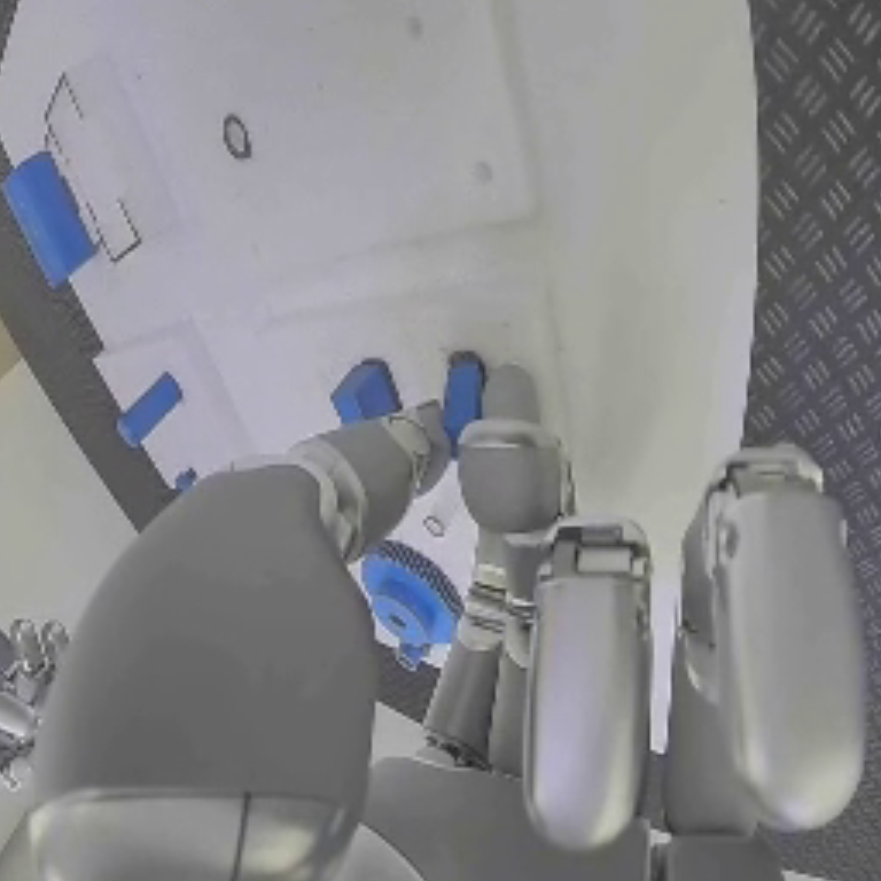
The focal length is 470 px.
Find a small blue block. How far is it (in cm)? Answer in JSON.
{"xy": [363, 390], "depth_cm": 14.7}
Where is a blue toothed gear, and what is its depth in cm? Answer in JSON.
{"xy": [404, 586], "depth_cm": 22.7}
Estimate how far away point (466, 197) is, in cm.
10.5
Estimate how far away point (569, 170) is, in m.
0.092
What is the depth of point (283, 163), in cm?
12.6
